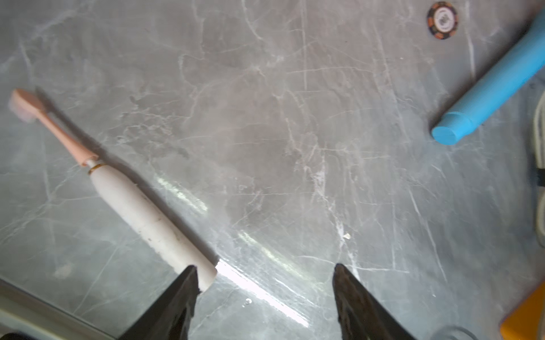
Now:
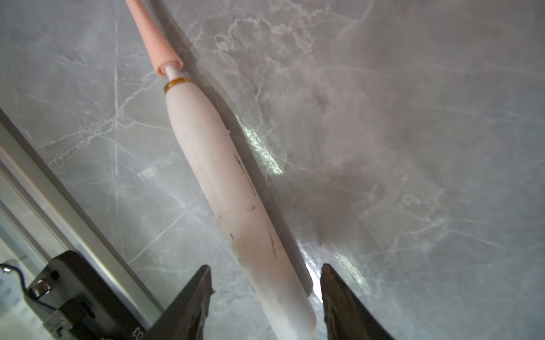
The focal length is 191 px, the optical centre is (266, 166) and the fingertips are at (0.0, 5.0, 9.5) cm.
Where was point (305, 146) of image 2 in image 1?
[183, 179]
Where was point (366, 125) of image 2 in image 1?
[209, 160]
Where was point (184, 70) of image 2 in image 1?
[99, 159]
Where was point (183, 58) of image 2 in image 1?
[97, 152]
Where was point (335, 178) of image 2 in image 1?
[204, 189]
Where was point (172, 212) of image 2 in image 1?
[107, 251]
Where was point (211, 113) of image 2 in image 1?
[122, 177]
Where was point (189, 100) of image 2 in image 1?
[106, 174]
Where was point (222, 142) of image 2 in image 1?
[132, 190]
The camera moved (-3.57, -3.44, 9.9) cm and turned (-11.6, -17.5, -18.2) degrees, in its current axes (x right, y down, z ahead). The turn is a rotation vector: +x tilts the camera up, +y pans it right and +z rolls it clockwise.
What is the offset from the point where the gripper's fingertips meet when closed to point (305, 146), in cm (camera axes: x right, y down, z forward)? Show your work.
Match in image 1: (183, 179)
Lens distortion: small
Without the rotation = (183, 179) rotated by (11.6, 17.5, 18.2) degrees = (250, 125)
Parallax in x = 250 − 305 = -55 px
Pixels from centre = 250 − 266 = -16 px
Depth = (focal length × move right − pixels from centre × move ahead) ÷ parallax = (191 × (-3.57) − (-16) × 9.9) ÷ (-55) = (-681.87 − (-158.4)) ÷ (-55) = -523.47 ÷ (-55) = 9.5 cm
Right of the camera = (x − centre x) × depth ÷ focal length = (305 − 266) × 9.5 ÷ 191 = 1.9 cm
Down from the camera = (y − centre y) × depth ÷ focal length = (146 − 166) × 9.5 ÷ 191 = -1.0 cm
From the fingertips = (right, down, depth) − fingertips = (1.9, -1.0, 9.5) − (0.0, 5.0, 9.5) = (1.9, -6.0, 0.0) cm
If I closed now, would that point be between the fingertips? no
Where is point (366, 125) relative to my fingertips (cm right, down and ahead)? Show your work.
Match in image 1: (209, 160)
Lens distortion: small
Without the rotation = (209, 160) rotated by (11.6, 17.5, 18.2) degrees = (278, 113)
Parallax in x = 278 − 366 = -88 px
Pixels from centre = 278 − 266 = 12 px
Depth = (focal length × move right − pixels from centre × move ahead) ÷ parallax = (191 × (-3.57) − 12 × 9.9) ÷ (-88) = (-681.87 − 118.8) ÷ (-88) = -800.67 ÷ (-88) = 9.1 cm
Right of the camera ≈ 4.7 cm
Down from the camera ≈ -1.8 cm
From the fingertips = (right, down, depth) − fingertips = (4.7, -1.8, 9.1) − (0.0, 5.0, 9.5) = (4.7, -6.8, -0.4) cm
If I closed now, would that point be between the fingertips? no
